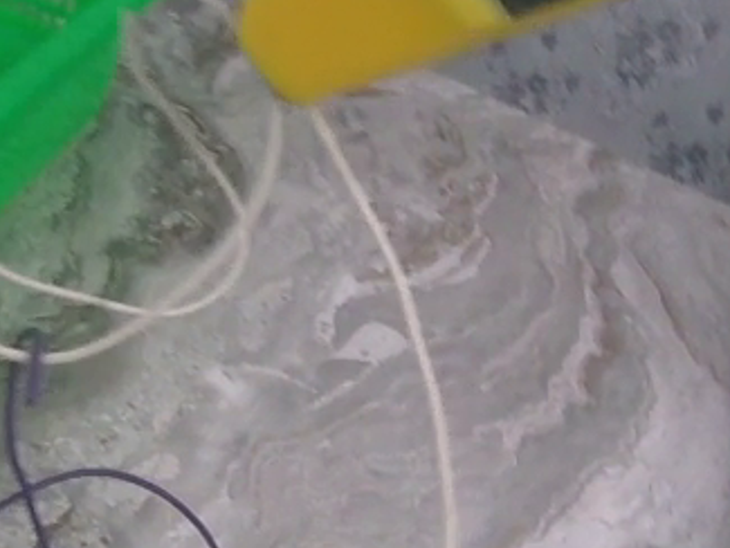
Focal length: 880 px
What's the z-distance of the spot at pixel (205,279) from the camera (meters)? No need to be exact.
0.37 meters.

What's the z-distance of the spot at pixel (353,245) from the camera (meters)? No need to be exact.
0.41 meters.

What's the z-distance of the spot at pixel (659,30) from the camera (meters)? No need to be exact.
0.56 meters.

What's the z-distance of the spot at pixel (64,342) from the camera (meters)? No need to be exact.
0.33 meters.

What's the z-distance of the spot at pixel (701,66) from the camera (meters)? No need to be exact.
0.57 meters.

What's the z-distance of the spot at pixel (371,198) from the camera (meters)? No need to be exact.
0.44 meters.

Between the spot at pixel (353,245) and the spot at pixel (371,198), what's the distance (meters)? No need to be exact.
0.04 meters.

